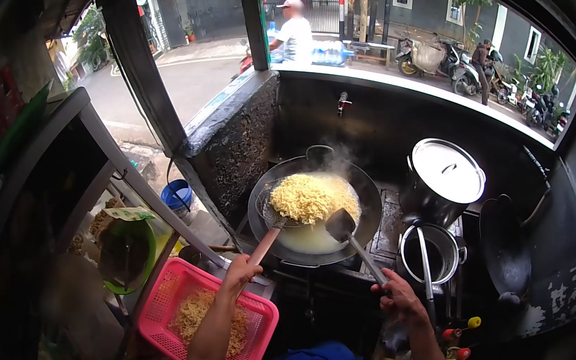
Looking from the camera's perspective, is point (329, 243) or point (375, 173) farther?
point (375, 173)

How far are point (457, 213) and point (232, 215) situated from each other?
2.936ft

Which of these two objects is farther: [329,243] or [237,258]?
[329,243]

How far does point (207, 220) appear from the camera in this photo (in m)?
1.793

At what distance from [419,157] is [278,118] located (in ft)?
2.035

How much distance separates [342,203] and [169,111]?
0.667m

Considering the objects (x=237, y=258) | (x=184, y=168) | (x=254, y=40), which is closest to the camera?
(x=237, y=258)

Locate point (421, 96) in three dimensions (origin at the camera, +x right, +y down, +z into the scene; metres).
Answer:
(0.649, -0.409, 0.866)

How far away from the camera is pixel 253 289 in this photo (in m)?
0.663

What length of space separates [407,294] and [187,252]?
739 millimetres

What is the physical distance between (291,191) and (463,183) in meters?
0.658

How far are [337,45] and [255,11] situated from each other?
1544 mm

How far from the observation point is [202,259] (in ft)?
2.272

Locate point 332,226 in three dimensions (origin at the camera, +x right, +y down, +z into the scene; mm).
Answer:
(147, 155, 708)

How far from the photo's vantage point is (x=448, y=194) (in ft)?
1.957

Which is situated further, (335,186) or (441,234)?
(335,186)

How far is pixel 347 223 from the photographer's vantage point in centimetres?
70.0

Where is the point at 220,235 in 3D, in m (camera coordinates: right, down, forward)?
(-0.541, 0.445, 1.655)

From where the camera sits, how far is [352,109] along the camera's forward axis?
2.865 feet

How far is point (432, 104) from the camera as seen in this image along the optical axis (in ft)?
2.846

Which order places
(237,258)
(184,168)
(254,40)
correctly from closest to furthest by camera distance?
1. (237,258)
2. (184,168)
3. (254,40)

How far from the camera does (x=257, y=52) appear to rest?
2.643 ft

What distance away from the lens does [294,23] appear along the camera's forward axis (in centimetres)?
180.1
